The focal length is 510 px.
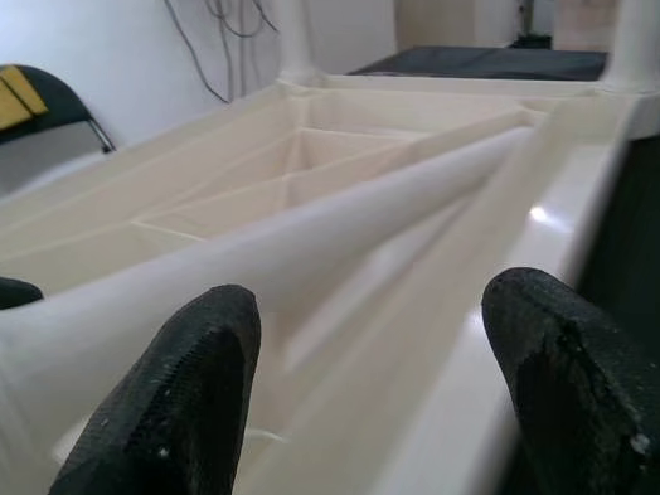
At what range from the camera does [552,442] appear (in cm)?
7.5

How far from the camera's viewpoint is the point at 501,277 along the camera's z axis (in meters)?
0.10

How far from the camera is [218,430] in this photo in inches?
2.96

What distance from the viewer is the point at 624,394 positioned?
62mm

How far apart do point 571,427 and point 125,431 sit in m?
0.06

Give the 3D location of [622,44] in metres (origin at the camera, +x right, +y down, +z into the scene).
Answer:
(0.253, -0.176, 0.437)

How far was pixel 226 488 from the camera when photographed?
0.253 feet

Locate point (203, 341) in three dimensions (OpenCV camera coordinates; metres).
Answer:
(-0.019, 0.014, 0.076)

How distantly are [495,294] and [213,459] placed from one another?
0.192 feet

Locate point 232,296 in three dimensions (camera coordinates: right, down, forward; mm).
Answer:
(-18, 9, 92)

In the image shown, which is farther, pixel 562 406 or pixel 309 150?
pixel 309 150

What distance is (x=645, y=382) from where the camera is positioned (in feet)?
0.21

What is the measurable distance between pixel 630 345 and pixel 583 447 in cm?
1.5

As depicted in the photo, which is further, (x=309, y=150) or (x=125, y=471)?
(x=309, y=150)

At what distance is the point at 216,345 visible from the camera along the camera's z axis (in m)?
0.08

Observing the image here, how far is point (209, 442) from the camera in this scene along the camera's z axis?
0.07 m

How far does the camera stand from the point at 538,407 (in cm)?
7.9
